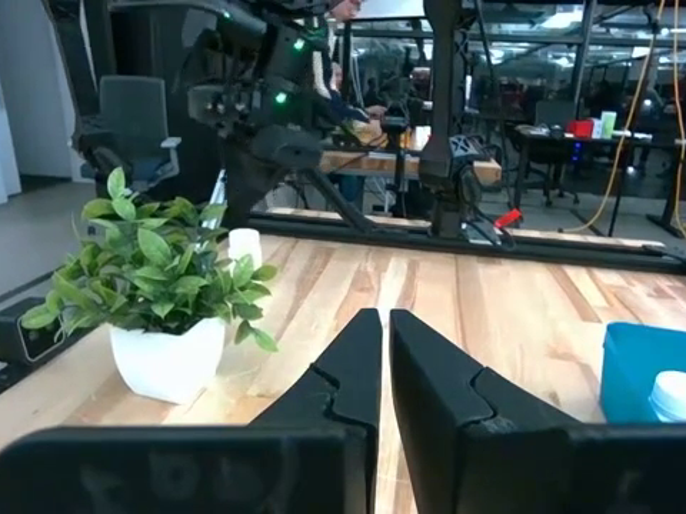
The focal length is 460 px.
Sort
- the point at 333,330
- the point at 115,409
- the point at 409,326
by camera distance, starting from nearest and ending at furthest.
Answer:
the point at 409,326 < the point at 115,409 < the point at 333,330

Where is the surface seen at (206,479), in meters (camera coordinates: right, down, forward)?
(-0.010, 0.017, 0.035)

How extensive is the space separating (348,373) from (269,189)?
1.516ft

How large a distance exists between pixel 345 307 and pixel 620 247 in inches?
20.08

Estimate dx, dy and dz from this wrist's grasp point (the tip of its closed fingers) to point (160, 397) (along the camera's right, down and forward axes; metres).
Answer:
(-0.159, 0.094, 0.266)

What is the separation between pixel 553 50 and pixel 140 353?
399.0 cm

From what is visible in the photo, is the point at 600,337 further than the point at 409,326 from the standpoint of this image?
Yes

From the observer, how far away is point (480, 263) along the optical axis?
0.710 metres

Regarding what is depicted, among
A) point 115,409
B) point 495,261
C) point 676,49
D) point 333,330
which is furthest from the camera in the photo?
point 676,49

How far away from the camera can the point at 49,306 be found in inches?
11.91

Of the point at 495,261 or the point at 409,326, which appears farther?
the point at 495,261

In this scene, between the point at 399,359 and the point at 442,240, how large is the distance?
683 millimetres

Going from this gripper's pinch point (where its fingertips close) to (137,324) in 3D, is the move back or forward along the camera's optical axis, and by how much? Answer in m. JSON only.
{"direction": "forward", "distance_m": 0.222}

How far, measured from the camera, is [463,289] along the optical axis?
61.3 cm

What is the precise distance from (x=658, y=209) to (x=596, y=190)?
0.610 m

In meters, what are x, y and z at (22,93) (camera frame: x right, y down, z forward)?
(-2.660, -1.359, 3.867)

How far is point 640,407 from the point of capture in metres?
0.311

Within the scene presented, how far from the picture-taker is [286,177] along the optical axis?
510 millimetres

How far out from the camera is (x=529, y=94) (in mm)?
3602

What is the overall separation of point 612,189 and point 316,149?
12.335ft

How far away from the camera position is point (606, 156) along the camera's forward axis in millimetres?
3509

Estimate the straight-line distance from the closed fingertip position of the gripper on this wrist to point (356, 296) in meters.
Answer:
0.473

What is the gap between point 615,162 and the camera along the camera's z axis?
11.417ft

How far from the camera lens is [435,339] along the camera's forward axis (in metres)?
0.085

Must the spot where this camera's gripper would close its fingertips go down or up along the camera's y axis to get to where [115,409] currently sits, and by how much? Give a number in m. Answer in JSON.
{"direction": "down", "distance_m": 0.100}

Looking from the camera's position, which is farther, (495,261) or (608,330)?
(495,261)

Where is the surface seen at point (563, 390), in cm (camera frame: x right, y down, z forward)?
(19.8, 12.0, 41.1)
